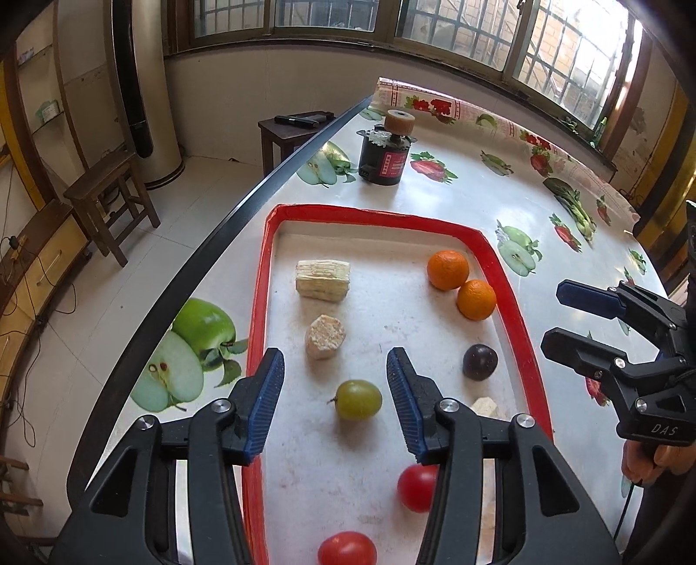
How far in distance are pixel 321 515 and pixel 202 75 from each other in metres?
1.929

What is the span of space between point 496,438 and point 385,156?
293 millimetres

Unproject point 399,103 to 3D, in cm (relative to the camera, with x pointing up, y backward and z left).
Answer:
(33.9, -40.6, -12.2)

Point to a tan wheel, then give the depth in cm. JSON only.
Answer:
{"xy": [399, 122], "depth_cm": 25.0}

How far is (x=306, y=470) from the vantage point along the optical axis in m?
0.128

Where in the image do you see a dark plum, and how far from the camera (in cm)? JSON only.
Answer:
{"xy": [480, 362], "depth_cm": 16.4}

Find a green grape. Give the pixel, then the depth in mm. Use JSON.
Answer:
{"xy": [359, 400], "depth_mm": 138}

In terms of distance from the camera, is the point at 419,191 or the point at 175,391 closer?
the point at 175,391

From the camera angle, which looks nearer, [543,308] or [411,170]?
[543,308]

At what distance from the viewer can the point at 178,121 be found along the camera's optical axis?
1426 millimetres

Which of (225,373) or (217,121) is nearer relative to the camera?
(225,373)

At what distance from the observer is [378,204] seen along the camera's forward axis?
28.9 centimetres

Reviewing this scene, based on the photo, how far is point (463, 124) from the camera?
43.9cm

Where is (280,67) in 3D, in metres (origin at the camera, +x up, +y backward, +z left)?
(1.148, -1.044, 0.282)

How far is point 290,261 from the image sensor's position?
214 mm

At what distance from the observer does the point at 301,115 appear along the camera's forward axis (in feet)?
3.596

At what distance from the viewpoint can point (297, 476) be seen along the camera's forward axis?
0.412ft

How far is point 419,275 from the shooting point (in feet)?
0.739

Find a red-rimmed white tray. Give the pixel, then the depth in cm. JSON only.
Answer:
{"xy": [499, 284], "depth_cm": 21.4}

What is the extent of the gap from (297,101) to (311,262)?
1.424 m
